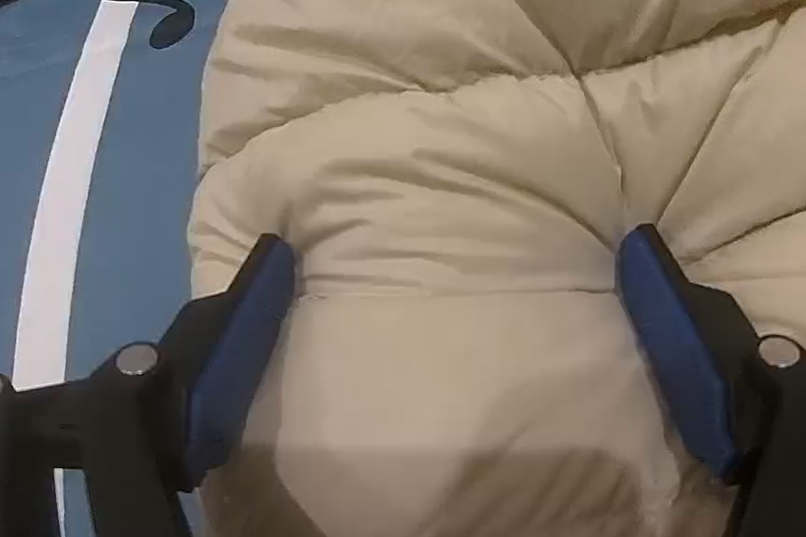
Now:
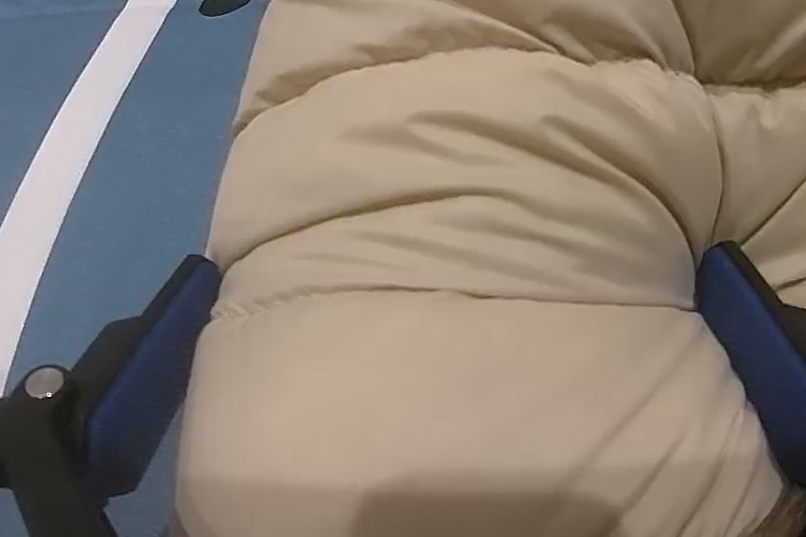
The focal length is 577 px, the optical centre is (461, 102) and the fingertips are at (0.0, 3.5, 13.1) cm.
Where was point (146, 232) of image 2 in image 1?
[149, 268]
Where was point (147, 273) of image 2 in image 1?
[155, 302]
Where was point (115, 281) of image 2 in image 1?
[134, 317]
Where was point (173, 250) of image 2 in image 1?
[175, 284]
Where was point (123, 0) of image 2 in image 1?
[79, 47]
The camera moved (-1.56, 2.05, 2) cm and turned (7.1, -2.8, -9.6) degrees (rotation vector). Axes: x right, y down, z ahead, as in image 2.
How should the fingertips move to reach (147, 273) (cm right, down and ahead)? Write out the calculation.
In image 1: (155, 302)
Lens distortion: noticeable, but triangulation still works here
Without the rotation = (155, 302) rotated by (-7.1, 2.8, 9.6) degrees = (142, 325)
Disparity in y = 325 - 273 = 52 px
Pixels from centre = 325 - 102 = 223 px
Depth = (focal length * move down - pixels from centre * move ahead) / disparity = (577 * 2.05 - 223 * 2) / 52 = (1182.85 - 446) / 52 = 736.85 / 52 = 14.2 cm
Right of the camera: about -9.0 cm
Down from the camera: about 4.9 cm
Offset = (right, down, depth) - fingertips = (-9.0, 4.9, 14.2) - (0.0, 3.5, 13.1) = (-9.0, 1.4, 1.1) cm
Between the fingers? no
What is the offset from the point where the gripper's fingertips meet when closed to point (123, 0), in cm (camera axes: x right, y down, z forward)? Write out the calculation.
In image 1: (79, 47)
Lens distortion: too large to triangulate
Depth by eye: about 23.5 cm
Right of the camera: about -15.9 cm
Down from the camera: about -4.8 cm
Offset = (right, down, depth) - fingertips = (-15.9, -4.8, 23.5) - (0.0, 3.5, 13.1) = (-15.9, -8.3, 10.4) cm
Between the fingers? no
